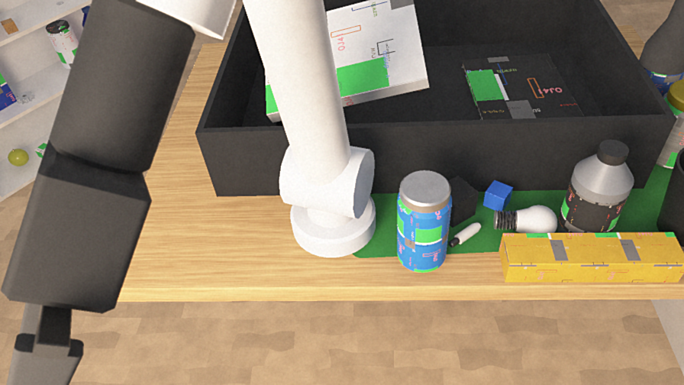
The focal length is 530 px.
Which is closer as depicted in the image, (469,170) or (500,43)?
(469,170)

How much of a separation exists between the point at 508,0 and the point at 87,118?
35.12 inches

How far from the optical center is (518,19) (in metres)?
0.969

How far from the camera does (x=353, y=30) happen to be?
749mm

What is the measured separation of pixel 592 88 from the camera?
34.20 inches

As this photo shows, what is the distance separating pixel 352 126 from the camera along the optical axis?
26.48 inches

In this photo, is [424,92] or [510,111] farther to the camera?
[424,92]

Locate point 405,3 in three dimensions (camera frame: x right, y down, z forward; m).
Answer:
(0.090, -0.266, 0.743)

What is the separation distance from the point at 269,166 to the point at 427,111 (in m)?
0.301

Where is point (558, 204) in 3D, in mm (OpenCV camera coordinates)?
(294, 16, 715)

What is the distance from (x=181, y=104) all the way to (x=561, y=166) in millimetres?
641

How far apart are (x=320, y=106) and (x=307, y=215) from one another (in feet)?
0.694

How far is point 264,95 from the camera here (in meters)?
0.940

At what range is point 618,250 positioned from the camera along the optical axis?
2.003 ft

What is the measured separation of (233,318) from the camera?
1.376 m

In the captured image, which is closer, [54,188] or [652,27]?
[54,188]

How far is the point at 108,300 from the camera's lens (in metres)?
0.221
